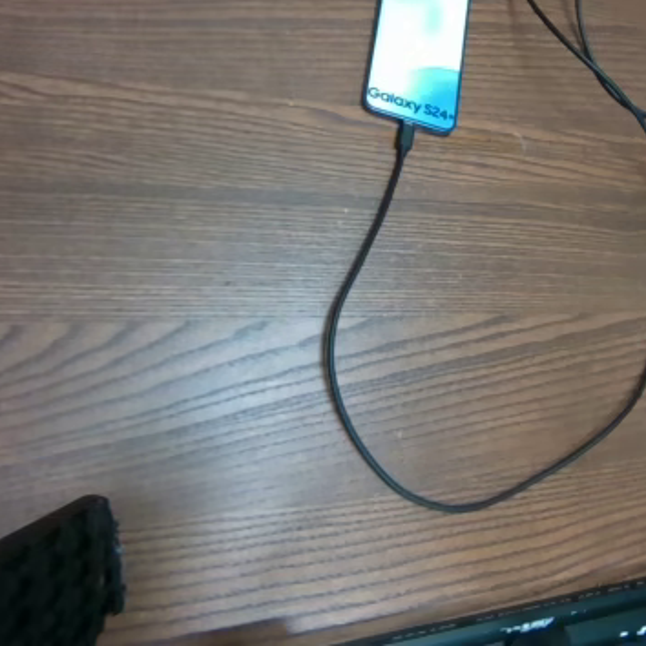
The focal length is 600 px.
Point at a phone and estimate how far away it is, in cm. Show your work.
Position in the image: (422, 31)
Edges: (373, 52), (462, 62)
Apparent size = √((462 − 373)² + (62 − 52)²) = 90 px
Real size ≈ 7.4 cm
Depth = focal length × real size / apparent size = 600 × 7.4 / 90 = 49.3 cm
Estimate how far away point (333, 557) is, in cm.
37.3
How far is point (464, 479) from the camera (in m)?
0.41
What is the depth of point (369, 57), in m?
0.46
